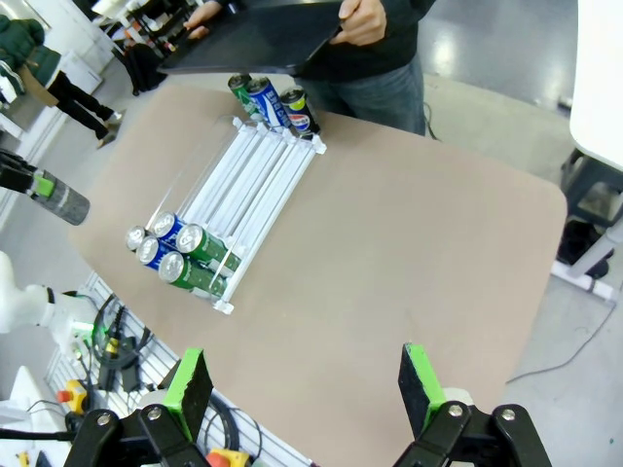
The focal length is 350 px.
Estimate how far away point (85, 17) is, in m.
2.877
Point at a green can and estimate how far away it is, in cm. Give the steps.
Location: (178, 271)
Edge pixels: (186, 288), (198, 264)
Apparent span = √((198 - 186)² + (288 - 264)²) = 27 px
Real span ≈ 4.3 cm
Depth = focal length · real span / apparent span = 350 · 4.3 / 27 = 55.7 cm
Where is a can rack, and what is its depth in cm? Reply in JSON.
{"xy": [237, 198], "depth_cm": 71.7}
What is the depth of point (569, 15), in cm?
169.2
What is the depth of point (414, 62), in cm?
74.2
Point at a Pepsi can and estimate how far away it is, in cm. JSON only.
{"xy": [263, 92], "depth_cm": 64.9}
